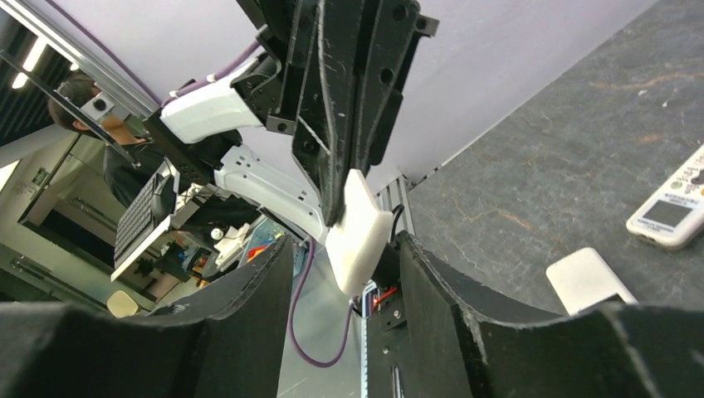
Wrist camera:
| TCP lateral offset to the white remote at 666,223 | 11 inches right. |
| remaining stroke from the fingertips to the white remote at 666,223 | 4 inches. |
